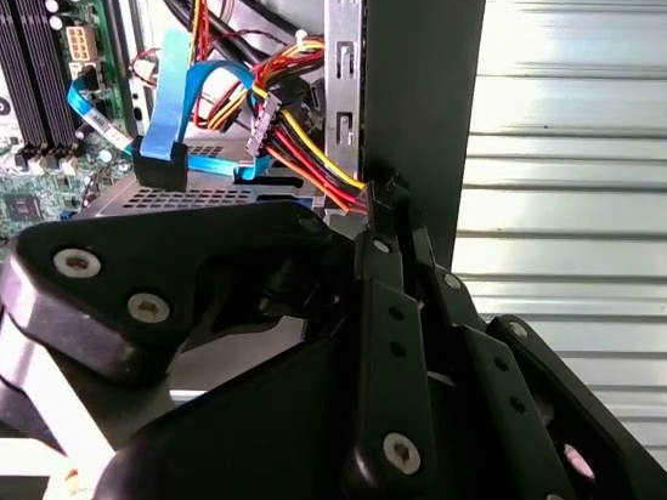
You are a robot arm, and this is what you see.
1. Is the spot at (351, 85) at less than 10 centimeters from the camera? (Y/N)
N
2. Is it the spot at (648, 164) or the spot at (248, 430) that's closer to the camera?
the spot at (248, 430)
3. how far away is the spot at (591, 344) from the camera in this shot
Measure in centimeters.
42.1 centimeters
